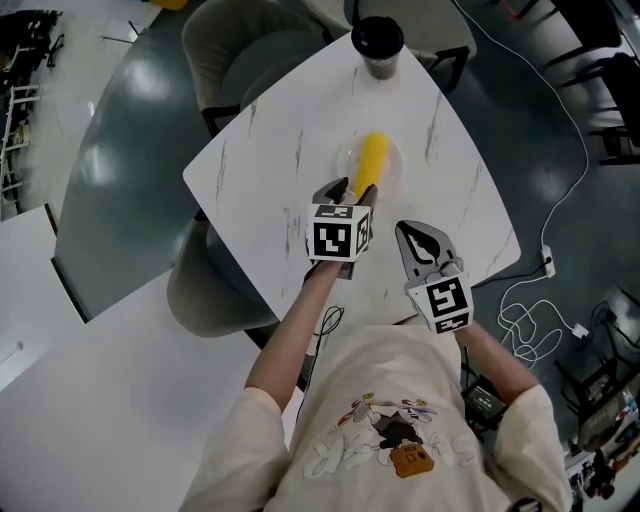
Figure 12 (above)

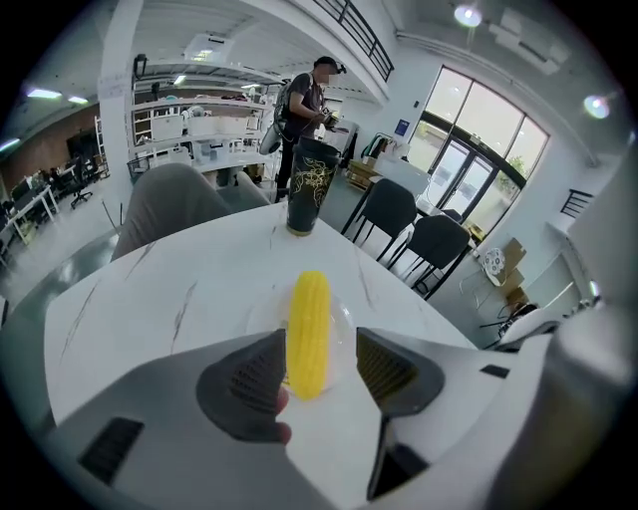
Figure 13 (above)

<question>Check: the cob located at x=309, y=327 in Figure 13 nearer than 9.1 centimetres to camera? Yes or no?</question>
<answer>No</answer>
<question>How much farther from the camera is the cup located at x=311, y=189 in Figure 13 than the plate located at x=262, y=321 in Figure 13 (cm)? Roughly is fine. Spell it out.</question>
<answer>Seven centimetres</answer>
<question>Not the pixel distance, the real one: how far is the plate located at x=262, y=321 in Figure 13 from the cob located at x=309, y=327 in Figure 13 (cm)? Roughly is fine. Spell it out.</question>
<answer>Seven centimetres</answer>
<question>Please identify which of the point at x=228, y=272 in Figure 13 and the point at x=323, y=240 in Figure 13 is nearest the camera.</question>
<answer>The point at x=228, y=272 in Figure 13</answer>
